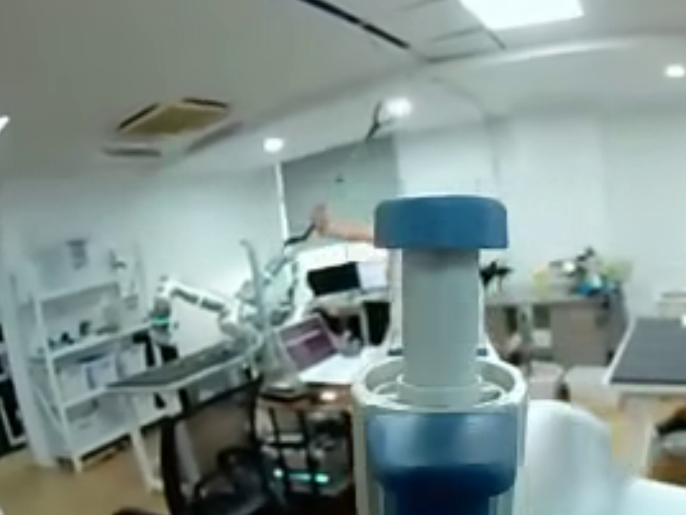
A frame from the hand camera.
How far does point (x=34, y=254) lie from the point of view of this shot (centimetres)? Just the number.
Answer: 425.7
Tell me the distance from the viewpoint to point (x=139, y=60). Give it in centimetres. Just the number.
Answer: 290.3
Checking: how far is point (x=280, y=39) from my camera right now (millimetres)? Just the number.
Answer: 3125
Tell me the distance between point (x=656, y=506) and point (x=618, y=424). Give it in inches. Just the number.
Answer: 126.9
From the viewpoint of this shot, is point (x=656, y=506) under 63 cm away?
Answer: yep
